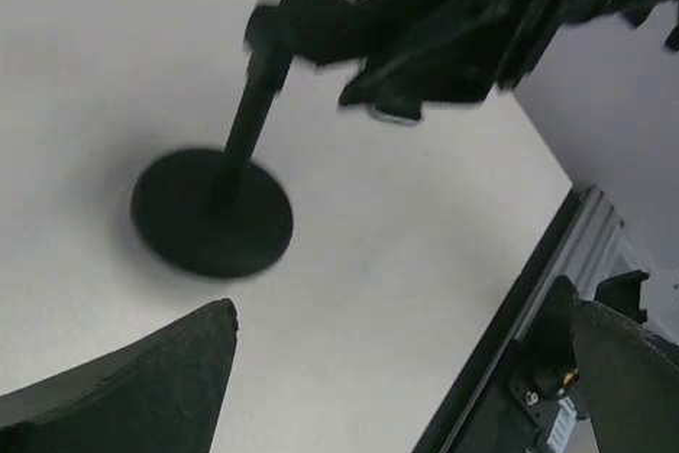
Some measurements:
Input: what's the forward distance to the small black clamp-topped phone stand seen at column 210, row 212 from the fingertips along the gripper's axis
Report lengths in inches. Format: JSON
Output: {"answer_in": 7.6}
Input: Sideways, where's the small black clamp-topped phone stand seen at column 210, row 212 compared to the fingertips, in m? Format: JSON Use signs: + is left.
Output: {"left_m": 0.140}
